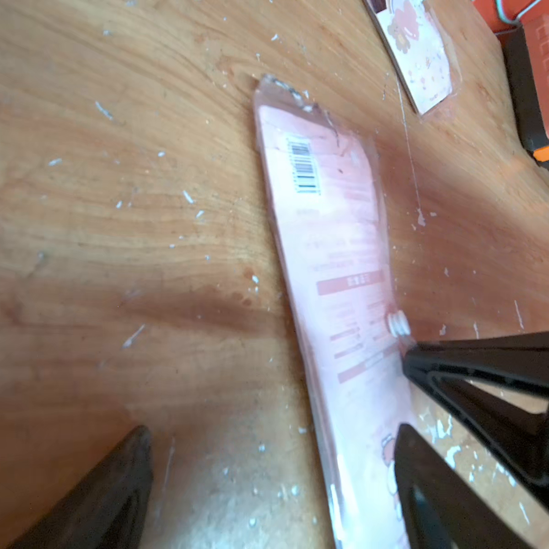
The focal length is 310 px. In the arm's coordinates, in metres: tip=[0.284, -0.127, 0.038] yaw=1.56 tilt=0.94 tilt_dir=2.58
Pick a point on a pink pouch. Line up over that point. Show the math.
Pink pouch: pixel (320, 164)
Going straight down, the gripper lands at: (231, 427)
Error right in the picture ≈ 0.046 m
Error up in the picture ≈ 0.118 m
Picture right, in the arm's axes = (cos(yaw), sin(yaw)) = (cos(1.56), sin(1.56)) = (0.011, 1.000)
Picture up, in the arm's axes = (-sin(yaw), cos(yaw)) = (-1.000, 0.011)
Move = error right × picture right + error up × picture up = 0.046 × (0.011, 1.000) + 0.118 × (-1.000, 0.011) = (-0.117, 0.047) m
Goal = tip + move = (0.284, -0.127) + (-0.117, 0.047) = (0.167, -0.080) m
Distance to move = √((-0.117)² + 0.047²) = 0.126 m
Lined up before moving (within 0.02 m)? 0.126 ≥ 0.02, so no
